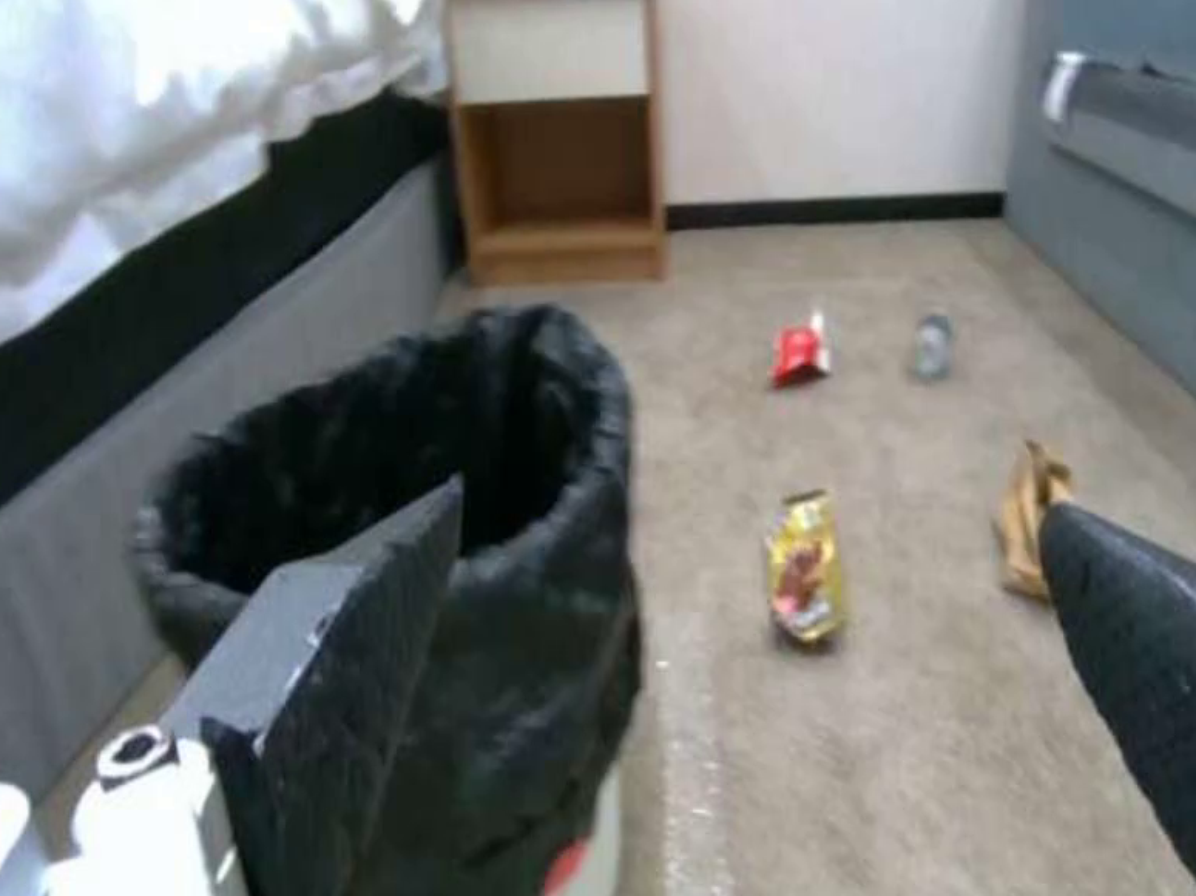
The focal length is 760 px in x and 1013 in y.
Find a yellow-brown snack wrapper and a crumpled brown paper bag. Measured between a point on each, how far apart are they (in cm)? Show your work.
Yellow-brown snack wrapper: pixel (806, 566), depth ≈ 79.2 cm
Crumpled brown paper bag: pixel (1019, 517), depth ≈ 81.5 cm
Difference across the image ≈ 23.9 cm
Depth difference = 81.5 - 79.2 = 2.3 cm
Distance = √(difference across the image² + depth difference²) = √(23.9² + 2.3²) = 24.0 cm
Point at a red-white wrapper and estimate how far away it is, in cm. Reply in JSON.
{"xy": [797, 355], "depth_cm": 114.6}
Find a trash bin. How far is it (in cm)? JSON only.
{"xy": [516, 688], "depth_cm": 34.3}
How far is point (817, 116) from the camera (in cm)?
174.1
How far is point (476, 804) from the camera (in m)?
0.340
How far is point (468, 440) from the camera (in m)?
0.533
